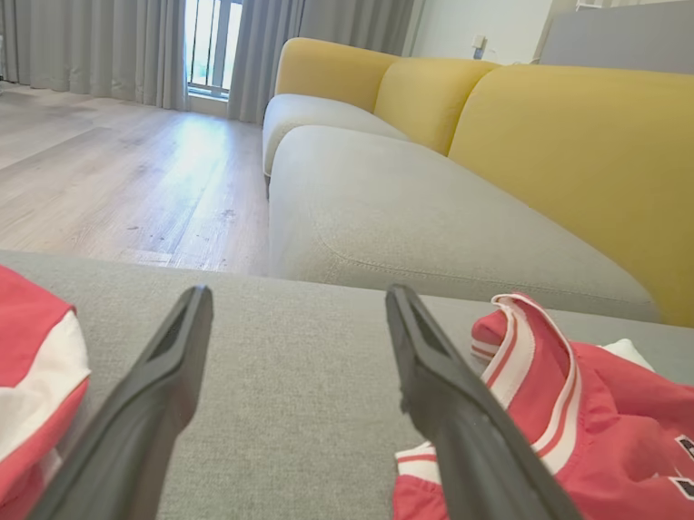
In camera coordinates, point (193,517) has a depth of 17.6 centimetres.
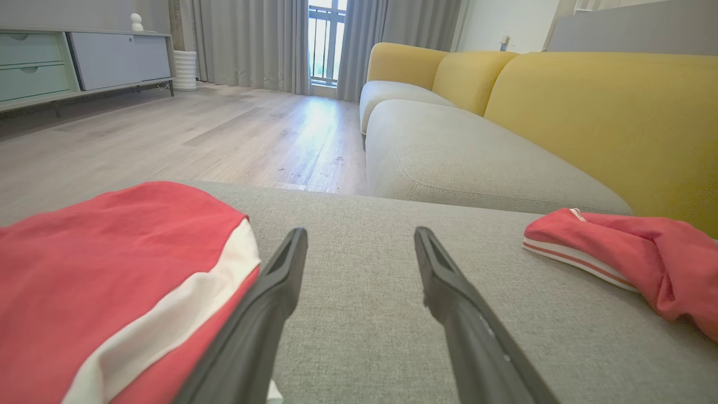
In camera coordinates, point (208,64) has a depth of 319.5 centimetres.
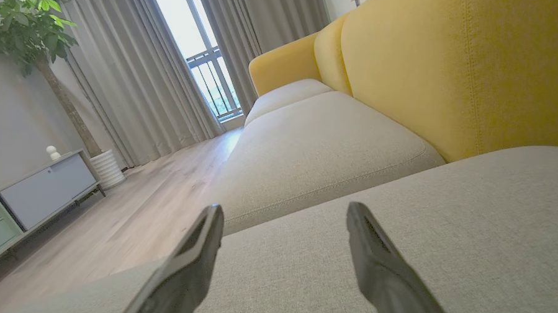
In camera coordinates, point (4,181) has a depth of 242.1 centimetres.
